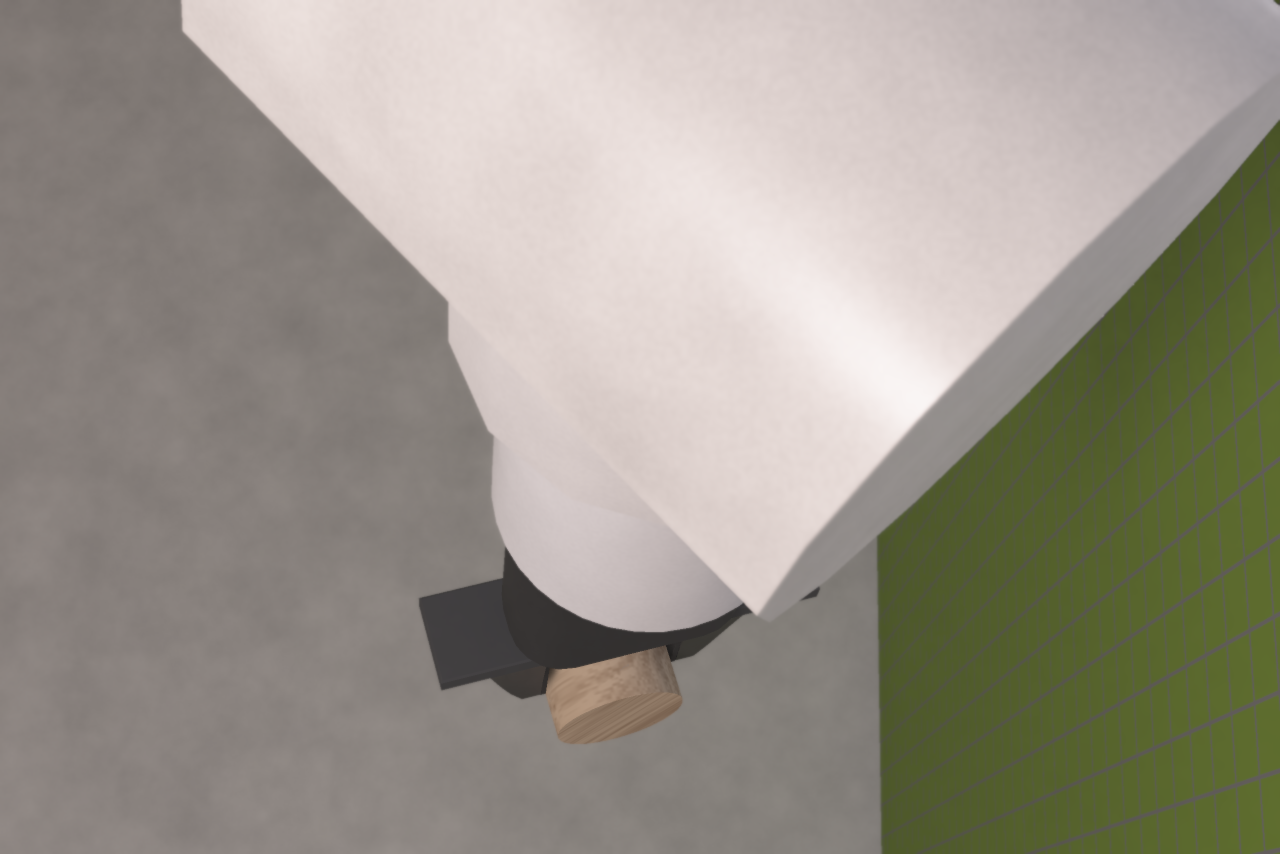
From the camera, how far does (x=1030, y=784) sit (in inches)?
39.65

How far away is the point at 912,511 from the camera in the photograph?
1427mm

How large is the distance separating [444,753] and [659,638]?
114.6 centimetres

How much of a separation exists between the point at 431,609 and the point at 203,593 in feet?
3.895

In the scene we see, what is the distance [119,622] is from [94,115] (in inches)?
18.05

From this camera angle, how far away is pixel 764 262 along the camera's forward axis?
22.1 cm

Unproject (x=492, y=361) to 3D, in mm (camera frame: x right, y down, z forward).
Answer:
(-23, -10, 302)

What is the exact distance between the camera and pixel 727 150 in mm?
222

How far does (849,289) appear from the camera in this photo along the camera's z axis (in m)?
0.219

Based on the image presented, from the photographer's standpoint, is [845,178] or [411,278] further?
[411,278]

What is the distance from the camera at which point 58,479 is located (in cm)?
161.7

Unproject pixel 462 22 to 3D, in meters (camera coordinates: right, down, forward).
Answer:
(-0.021, -0.049, 0.234)

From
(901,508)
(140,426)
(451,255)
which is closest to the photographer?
(451,255)

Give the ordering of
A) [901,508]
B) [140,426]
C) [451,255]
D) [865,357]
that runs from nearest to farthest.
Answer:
[865,357], [451,255], [901,508], [140,426]

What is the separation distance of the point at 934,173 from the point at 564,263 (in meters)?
0.048

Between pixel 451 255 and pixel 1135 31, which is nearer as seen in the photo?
pixel 1135 31

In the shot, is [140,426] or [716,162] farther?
[140,426]

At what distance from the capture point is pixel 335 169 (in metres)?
0.265

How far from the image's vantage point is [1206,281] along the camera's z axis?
0.727 meters

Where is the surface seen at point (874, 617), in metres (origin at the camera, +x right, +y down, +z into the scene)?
(0.194, 0.158, 1.597)

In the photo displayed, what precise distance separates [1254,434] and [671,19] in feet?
1.619

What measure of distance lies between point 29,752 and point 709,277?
4.741 ft

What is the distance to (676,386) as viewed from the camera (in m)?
0.234
